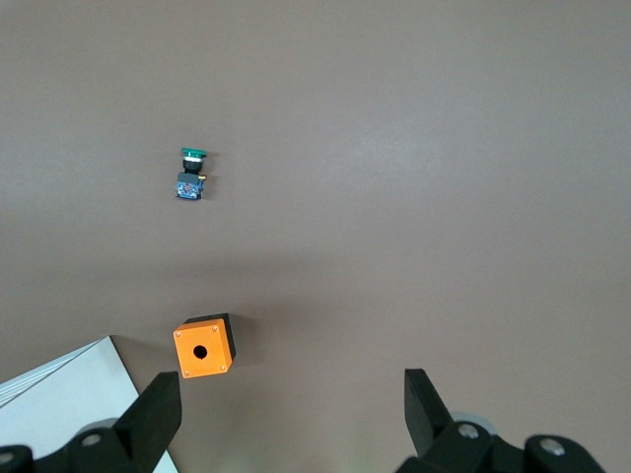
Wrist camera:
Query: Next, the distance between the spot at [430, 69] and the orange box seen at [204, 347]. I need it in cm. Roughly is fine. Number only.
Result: 56
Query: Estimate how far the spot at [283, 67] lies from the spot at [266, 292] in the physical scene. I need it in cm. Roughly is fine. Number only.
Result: 36
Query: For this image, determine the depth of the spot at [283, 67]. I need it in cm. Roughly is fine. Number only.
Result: 60
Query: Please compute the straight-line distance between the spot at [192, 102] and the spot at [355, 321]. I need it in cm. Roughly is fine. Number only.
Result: 44
